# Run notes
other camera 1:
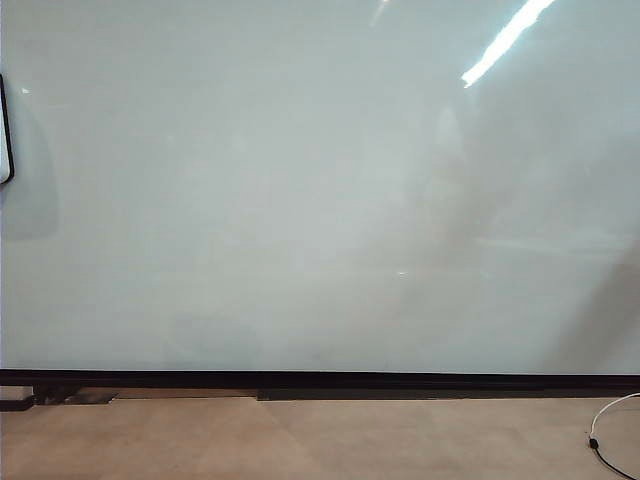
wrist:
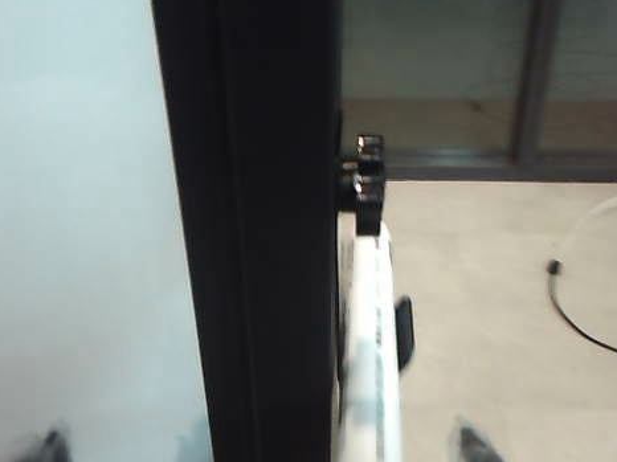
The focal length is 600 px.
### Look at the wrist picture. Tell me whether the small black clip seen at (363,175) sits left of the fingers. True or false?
False

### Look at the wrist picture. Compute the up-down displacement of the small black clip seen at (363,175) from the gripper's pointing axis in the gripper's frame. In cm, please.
1.5cm up

